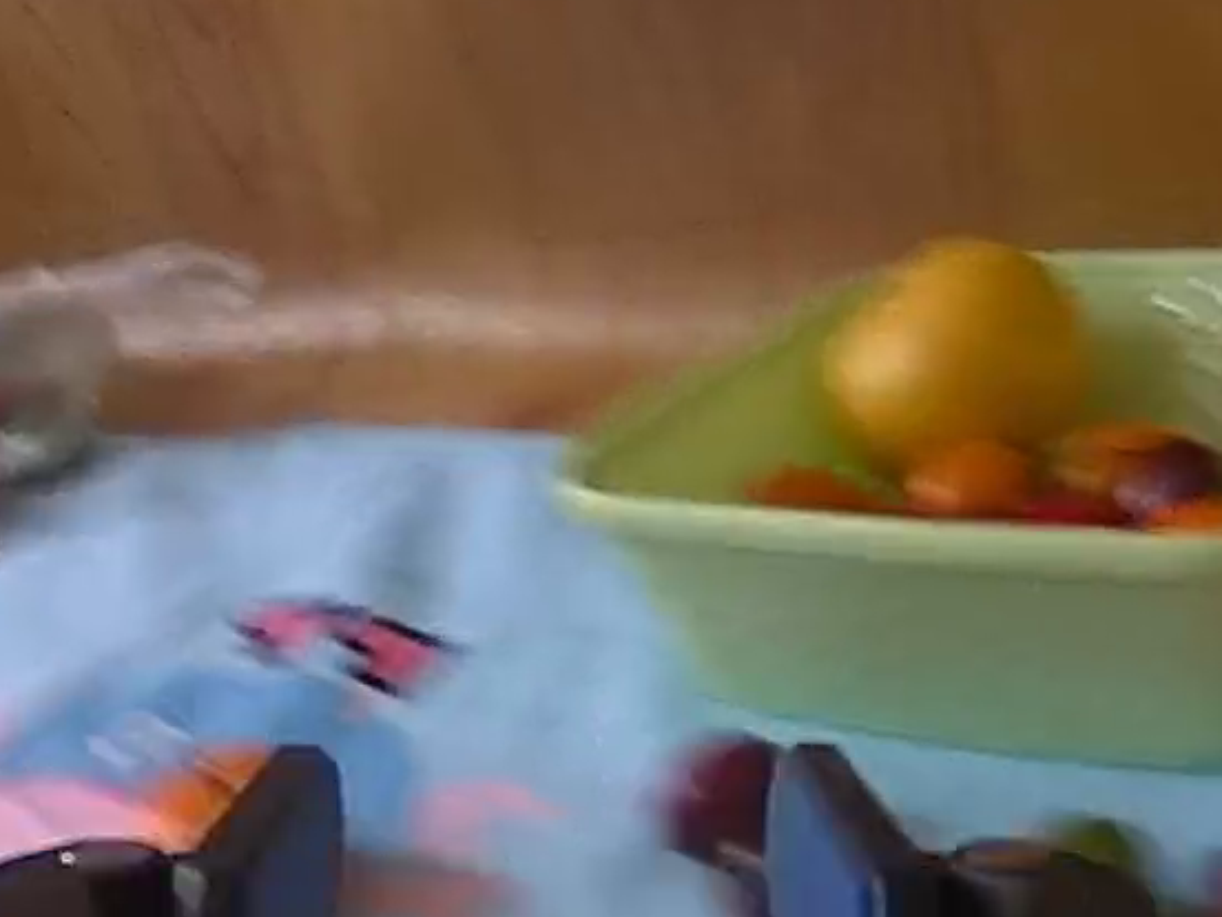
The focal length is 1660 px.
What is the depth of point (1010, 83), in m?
0.451
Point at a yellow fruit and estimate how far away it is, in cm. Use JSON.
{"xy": [972, 346], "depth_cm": 37.2}
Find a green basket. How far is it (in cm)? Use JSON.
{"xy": [997, 636], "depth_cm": 27.9}
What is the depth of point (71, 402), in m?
0.607
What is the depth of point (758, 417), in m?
0.398
